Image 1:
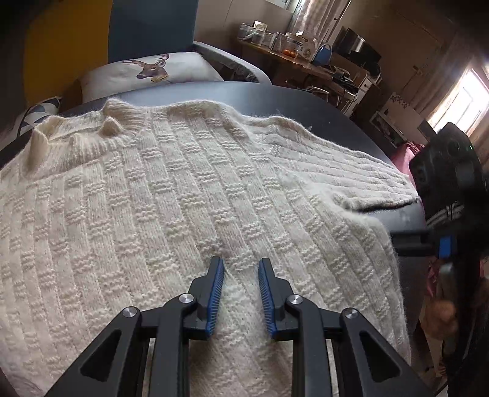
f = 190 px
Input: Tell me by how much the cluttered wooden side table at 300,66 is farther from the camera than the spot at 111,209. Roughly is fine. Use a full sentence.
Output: The distance from the camera to the cluttered wooden side table at 300,66 minus the distance to the spot at 111,209 comes out to 59 centimetres.
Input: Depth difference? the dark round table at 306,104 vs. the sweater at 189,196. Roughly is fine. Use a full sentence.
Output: The depth of the dark round table at 306,104 exceeds that of the sweater at 189,196 by 23 centimetres.
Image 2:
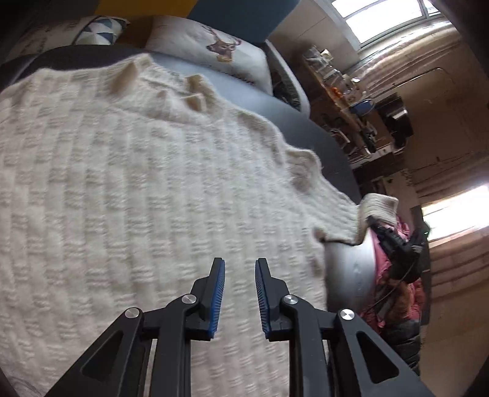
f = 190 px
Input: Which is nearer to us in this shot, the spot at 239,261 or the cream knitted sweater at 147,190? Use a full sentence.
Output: Of the cream knitted sweater at 147,190 and the spot at 239,261, the one nearer the lens is the cream knitted sweater at 147,190.
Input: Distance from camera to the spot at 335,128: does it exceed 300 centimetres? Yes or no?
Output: No.
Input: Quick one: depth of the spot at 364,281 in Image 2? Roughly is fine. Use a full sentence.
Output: The camera's distance to the spot at 364,281 in Image 2 comes out to 40 centimetres.
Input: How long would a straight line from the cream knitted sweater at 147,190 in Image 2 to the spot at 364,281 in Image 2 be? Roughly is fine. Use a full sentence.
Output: The real-world distance between the cream knitted sweater at 147,190 in Image 2 and the spot at 364,281 in Image 2 is approximately 53 centimetres.
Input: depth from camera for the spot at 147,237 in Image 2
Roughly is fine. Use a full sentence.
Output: The depth at the spot at 147,237 in Image 2 is 13 centimetres.
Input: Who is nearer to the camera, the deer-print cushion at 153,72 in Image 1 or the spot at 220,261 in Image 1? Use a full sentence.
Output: Between the deer-print cushion at 153,72 in Image 1 and the spot at 220,261 in Image 1, the one more in the foreground is the spot at 220,261 in Image 1.
